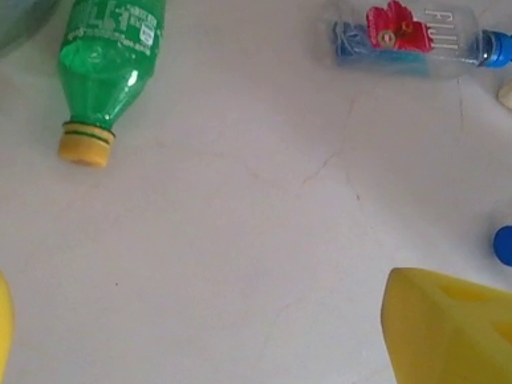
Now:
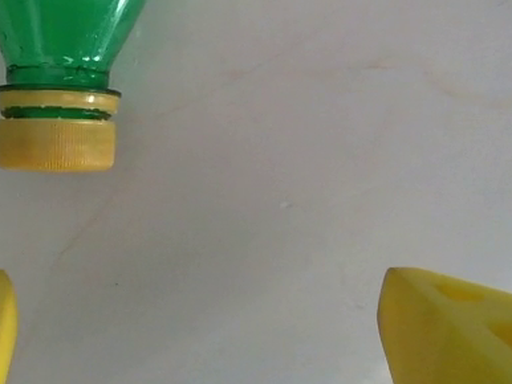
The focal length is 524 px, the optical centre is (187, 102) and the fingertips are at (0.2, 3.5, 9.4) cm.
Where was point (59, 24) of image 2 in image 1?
[98, 101]
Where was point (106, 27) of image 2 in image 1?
[117, 107]
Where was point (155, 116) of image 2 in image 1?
[123, 154]
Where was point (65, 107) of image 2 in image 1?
[94, 134]
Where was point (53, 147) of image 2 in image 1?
[87, 149]
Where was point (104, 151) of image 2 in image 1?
[104, 157]
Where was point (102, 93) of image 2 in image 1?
[109, 132]
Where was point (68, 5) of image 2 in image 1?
[104, 95]
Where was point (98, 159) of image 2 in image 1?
[101, 160]
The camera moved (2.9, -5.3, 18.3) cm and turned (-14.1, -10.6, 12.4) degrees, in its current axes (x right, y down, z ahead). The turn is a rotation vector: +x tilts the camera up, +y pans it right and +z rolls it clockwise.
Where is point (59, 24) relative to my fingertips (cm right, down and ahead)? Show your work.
In image 1: (98, 101)
Lens distortion: small
With the camera's turn undone = (98, 101) rotated by (14.1, 10.6, -12.4) degrees = (182, -20)
Parallax in x = 182 − 59 = 123 px
Pixels from centre = 182 − 187 = -5 px
Depth = (focal length × move right − pixels from centre × move ahead) ÷ parallax = (524 × 2.9 − (-5) × 18.3) ÷ 123 = (1519.6 − (-91.5)) ÷ 123 = 1611.1 ÷ 123 = 13.1 cm
Right of the camera = (x − centre x) × depth ÷ focal length = (59 − 187) × 13.1 ÷ 524 = -3.2 cm
Down from the camera = (y − centre y) × depth ÷ focal length = (24 − 102) × 13.1 ÷ 524 = -1.9 cm
Offset = (right, down, depth) − fingertips = (-3.2, -1.9, 13.1) − (0.2, 3.5, 9.4) = (-3.4, -5.4, 3.7) cm
If I closed now, would that point be between the fingertips? no
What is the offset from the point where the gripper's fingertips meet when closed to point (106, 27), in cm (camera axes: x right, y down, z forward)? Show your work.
In image 1: (117, 107)
Lens distortion: small
With the camera's turn undone = (117, 107) rotated by (14.1, 10.6, -12.4) degrees = (202, -18)
Parallax in x = 202 − 106 = 96 px
Pixels from centre = 202 − 187 = 15 px
Depth = (focal length × move right − pixels from centre × move ahead) ÷ parallax = (524 × 2.9 − 15 × 18.3) ÷ 96 = (1519.6 − 274.5) ÷ 96 = 1245.1 ÷ 96 = 13.0 cm
Right of the camera = (x − centre x) × depth ÷ focal length = (106 − 187) × 13.0 ÷ 524 = -2.0 cm
Down from the camera = (y − centre y) × depth ÷ focal length = (27 − 102) × 13.0 ÷ 524 = -1.9 cm
Offset = (right, down, depth) − fingertips = (-2.0, -1.9, 13.0) − (0.2, 3.5, 9.4) = (-2.2, -5.4, 3.6) cm
If I closed now, would that point be between the fingertips? no
